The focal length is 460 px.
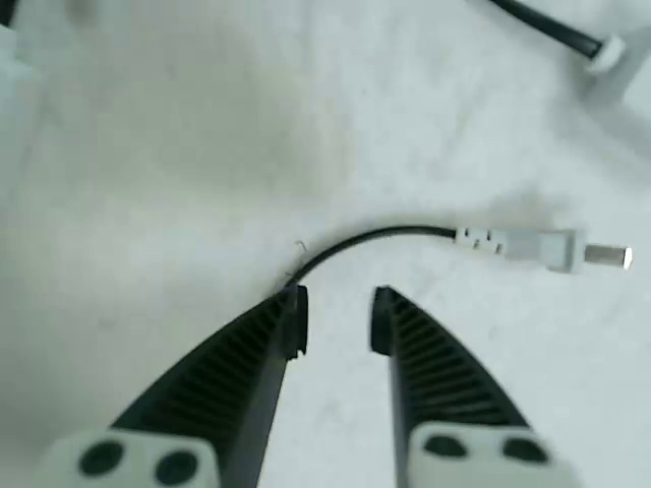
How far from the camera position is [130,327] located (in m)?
0.170

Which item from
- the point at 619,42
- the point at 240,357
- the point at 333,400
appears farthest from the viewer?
the point at 333,400

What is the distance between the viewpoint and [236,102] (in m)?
0.150

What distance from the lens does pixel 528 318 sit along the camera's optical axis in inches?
6.86

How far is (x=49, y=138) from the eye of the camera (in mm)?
151

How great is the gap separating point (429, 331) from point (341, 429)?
95 millimetres

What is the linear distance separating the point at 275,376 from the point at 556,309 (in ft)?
0.388

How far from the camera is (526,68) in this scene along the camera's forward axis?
151mm

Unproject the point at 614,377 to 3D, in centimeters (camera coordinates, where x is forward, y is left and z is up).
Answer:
(18.2, -11.1, -5.3)

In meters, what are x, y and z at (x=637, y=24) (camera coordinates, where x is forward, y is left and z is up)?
(0.150, -0.099, 0.072)

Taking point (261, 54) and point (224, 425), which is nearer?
point (224, 425)

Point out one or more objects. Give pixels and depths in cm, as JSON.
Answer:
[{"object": "loose white plug", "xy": [528, 246], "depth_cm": 15.0}]

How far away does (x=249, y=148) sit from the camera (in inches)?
6.07

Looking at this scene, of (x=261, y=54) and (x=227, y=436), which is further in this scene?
(x=261, y=54)

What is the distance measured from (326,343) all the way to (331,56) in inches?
3.99

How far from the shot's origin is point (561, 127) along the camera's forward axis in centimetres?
15.6

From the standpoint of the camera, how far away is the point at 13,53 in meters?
0.144

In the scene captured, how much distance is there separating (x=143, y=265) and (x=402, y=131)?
0.334ft
